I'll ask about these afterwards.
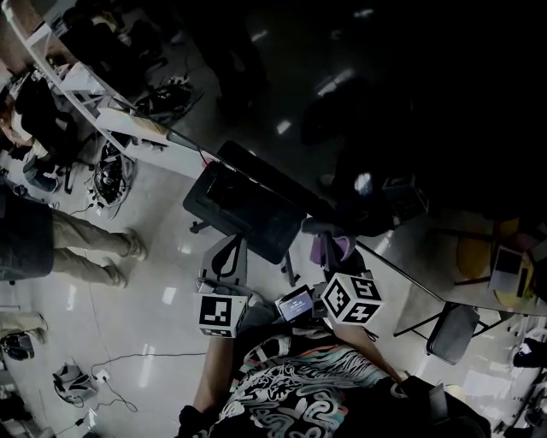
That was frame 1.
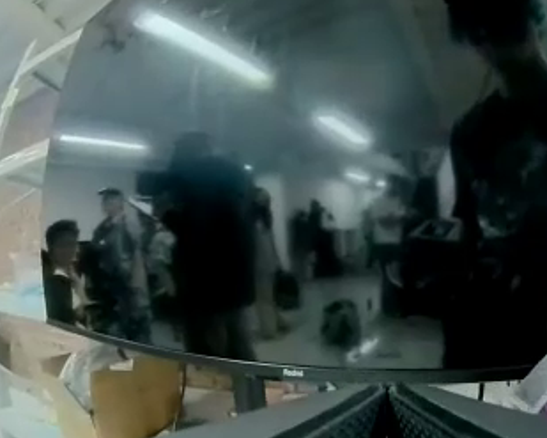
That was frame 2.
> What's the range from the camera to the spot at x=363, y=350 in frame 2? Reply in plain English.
In camera coordinates, the spot at x=363, y=350 in frame 2 has a depth of 230mm.
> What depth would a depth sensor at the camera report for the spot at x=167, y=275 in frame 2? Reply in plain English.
The spot at x=167, y=275 in frame 2 lies at roughly 360mm from the camera.
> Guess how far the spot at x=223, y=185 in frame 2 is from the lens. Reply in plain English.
The scene depth at the spot at x=223, y=185 in frame 2 is 323mm.
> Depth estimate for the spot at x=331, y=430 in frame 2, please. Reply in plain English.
The camera is separated from the spot at x=331, y=430 in frame 2 by 68mm.
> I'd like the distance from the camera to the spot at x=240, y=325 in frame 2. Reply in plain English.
From the lens, the spot at x=240, y=325 in frame 2 is about 298mm away.
